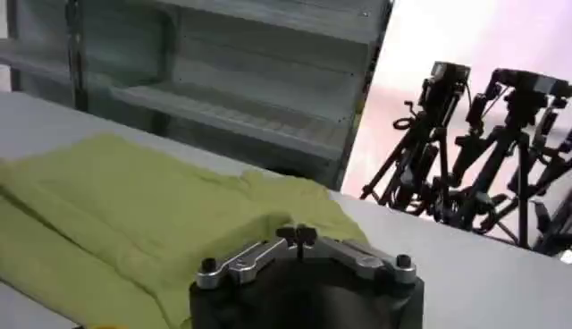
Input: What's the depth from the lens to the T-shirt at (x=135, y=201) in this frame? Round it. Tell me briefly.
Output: 15 inches, roughly.
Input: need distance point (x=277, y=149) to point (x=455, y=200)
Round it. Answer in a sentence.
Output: My estimate is 29 inches.
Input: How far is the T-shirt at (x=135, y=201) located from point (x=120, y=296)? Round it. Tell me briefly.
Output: 6 inches or so.
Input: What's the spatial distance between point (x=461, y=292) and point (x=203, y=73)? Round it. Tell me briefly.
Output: Approximately 53 inches.
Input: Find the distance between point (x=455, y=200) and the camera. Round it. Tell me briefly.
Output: Looks like 41 inches.
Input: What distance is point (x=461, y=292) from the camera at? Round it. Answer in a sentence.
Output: Point (x=461, y=292) sits about 14 inches away.
